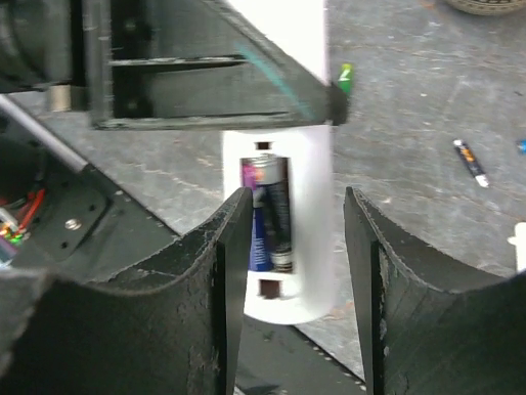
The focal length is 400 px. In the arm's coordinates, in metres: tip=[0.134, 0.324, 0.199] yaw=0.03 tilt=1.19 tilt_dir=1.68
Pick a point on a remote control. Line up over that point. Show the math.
Remote control: at (307, 210)
Going straight down, the gripper lands at: (298, 200)
Offset right in the image: about 0.003 m
Offset up in the image: about -0.004 m
Image right, in the arm's axes = (cos(yaw), sin(yaw)) = (cos(0.03), sin(0.03)) = (1.000, 0.030)
Image up, in the arm's axes = (-sin(yaw), cos(yaw)) = (-0.030, 1.000)
Move = offset right * image right + offset up * image up = 0.003 * (1.000, 0.030) + (-0.004) * (-0.030, 1.000) = (0.003, -0.004) m
Goal = tip + move = (0.134, 0.324) + (0.003, -0.004) = (0.137, 0.320) m
Length of the move = sqrt(0.003^2 + (-0.004)^2) = 0.005 m
Already lined up (within 0.02 m)? 0.005 < 0.02, so yes
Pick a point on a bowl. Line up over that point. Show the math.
Bowl: at (469, 1)
Going straight down, the gripper lands at: (298, 200)
Offset right in the image: about 0.108 m
Offset up in the image: about 0.172 m
Image right, in the arm's axes = (cos(yaw), sin(yaw)) = (cos(0.03), sin(0.03)) = (1.000, 0.030)
Image up, in the arm's axes = (-sin(yaw), cos(yaw)) = (-0.030, 1.000)
Move = offset right * image right + offset up * image up = 0.108 * (1.000, 0.030) + 0.172 * (-0.030, 1.000) = (0.103, 0.175) m
Goal = tip + move = (0.134, 0.324) + (0.103, 0.175) = (0.237, 0.499) m
Length of the move = sqrt(0.103^2 + 0.175^2) = 0.203 m
Already lined up (within 0.02 m)? 0.203 >= 0.02, so no
